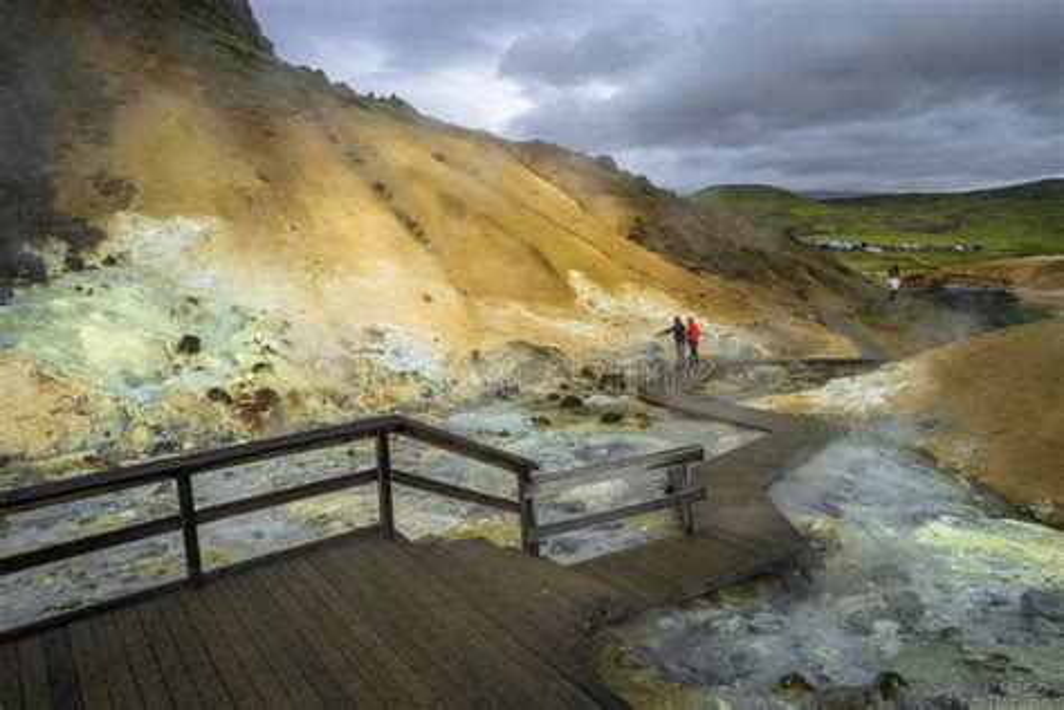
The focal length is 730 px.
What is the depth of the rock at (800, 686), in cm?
654.5
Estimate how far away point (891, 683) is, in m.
6.527
